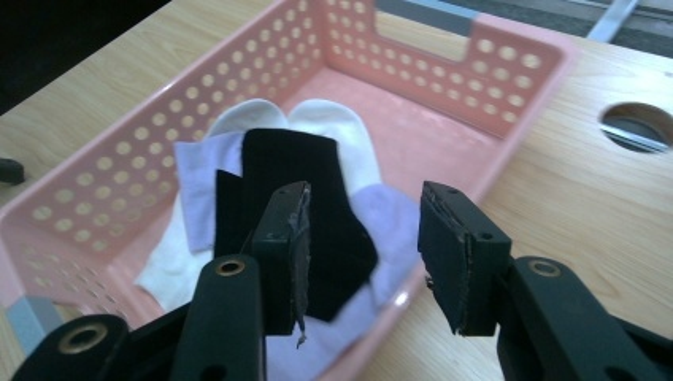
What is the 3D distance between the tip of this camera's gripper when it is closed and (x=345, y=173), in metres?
0.152

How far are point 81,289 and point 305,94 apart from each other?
229 millimetres

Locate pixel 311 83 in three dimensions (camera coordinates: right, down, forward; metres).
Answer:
(-0.023, -0.103, 0.332)

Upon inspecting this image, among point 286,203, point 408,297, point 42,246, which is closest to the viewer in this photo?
point 286,203

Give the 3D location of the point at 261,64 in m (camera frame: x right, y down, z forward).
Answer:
(-0.061, -0.103, 0.282)

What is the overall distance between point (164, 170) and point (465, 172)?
22.4 centimetres

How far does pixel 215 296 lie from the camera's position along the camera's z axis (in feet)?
0.201

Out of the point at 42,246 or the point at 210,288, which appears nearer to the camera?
the point at 210,288

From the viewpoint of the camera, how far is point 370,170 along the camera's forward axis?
0.860 ft

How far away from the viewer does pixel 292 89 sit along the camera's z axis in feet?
1.055

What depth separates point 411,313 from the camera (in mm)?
210

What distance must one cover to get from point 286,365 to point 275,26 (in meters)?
0.247

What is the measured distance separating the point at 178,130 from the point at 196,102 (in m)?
0.025

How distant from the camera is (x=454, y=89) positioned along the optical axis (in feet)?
0.862

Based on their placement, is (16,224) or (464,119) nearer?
(16,224)

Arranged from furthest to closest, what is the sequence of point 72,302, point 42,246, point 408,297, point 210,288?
point 42,246 > point 72,302 > point 408,297 > point 210,288

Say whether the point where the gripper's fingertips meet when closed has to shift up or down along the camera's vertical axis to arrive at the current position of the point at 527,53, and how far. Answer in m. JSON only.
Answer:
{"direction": "up", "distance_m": 0.090}

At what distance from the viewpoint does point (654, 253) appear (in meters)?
0.205

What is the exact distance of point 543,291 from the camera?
0.061m

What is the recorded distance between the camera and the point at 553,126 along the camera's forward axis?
26.4 cm

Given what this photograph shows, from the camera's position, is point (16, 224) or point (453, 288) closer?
point (453, 288)

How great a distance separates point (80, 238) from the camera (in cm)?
23.3

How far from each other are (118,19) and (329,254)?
52.48 inches

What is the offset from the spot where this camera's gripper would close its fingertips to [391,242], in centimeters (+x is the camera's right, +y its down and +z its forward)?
(2.8, 2.8, 11.8)

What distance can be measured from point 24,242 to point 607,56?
0.447m

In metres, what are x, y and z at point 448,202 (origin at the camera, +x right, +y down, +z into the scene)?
(0.029, 0.003, 0.087)

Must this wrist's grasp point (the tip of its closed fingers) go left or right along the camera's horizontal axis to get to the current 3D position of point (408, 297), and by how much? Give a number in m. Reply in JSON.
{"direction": "right", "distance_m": 0.020}
